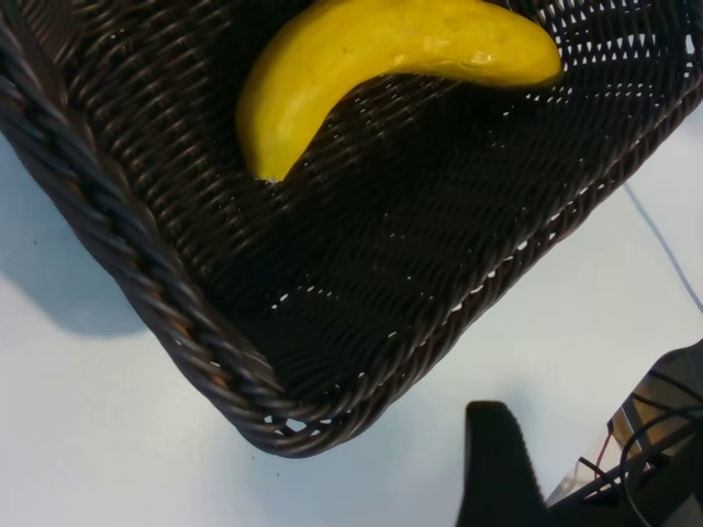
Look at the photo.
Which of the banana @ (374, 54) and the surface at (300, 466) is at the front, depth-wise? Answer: The banana @ (374, 54)
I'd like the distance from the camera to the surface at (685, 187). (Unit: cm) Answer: 34.3 cm
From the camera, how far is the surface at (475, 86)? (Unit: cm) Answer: 20.3 cm
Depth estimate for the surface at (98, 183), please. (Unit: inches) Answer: 4.0 in
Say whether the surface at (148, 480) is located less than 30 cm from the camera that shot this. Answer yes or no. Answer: Yes
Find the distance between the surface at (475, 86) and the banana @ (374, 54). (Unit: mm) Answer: 59 mm
